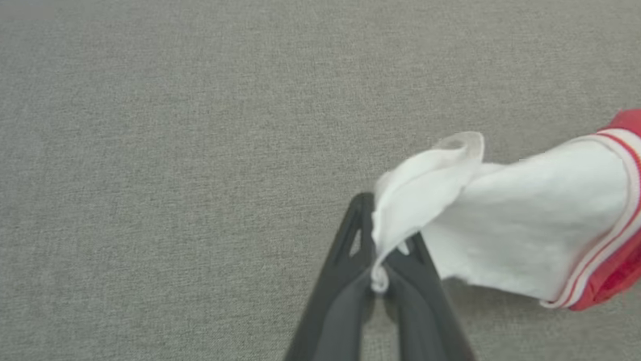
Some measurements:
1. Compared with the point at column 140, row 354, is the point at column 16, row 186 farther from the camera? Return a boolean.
True
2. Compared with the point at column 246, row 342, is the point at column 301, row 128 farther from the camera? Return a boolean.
True
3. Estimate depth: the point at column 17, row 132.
25.5 centimetres
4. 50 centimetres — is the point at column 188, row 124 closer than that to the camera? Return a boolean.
True
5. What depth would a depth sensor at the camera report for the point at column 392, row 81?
26.4 centimetres
